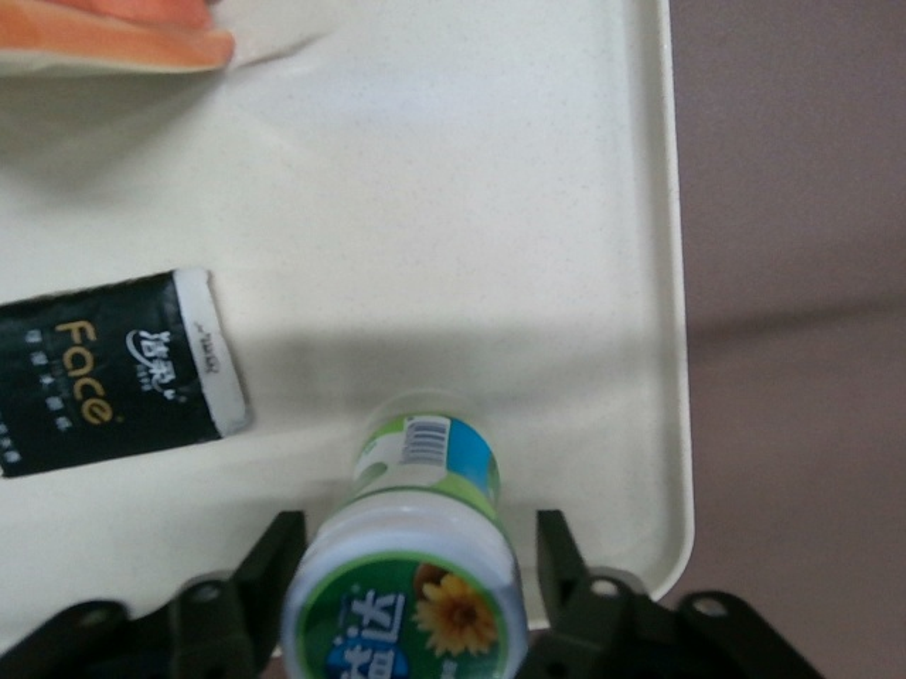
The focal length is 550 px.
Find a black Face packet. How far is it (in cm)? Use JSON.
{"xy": [98, 374], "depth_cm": 16.0}
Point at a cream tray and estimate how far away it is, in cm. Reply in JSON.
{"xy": [496, 212], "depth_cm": 17.9}
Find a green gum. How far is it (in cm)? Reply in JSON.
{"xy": [425, 460], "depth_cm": 15.0}
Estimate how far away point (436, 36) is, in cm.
16.8
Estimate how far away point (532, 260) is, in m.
0.182
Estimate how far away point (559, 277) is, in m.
0.182
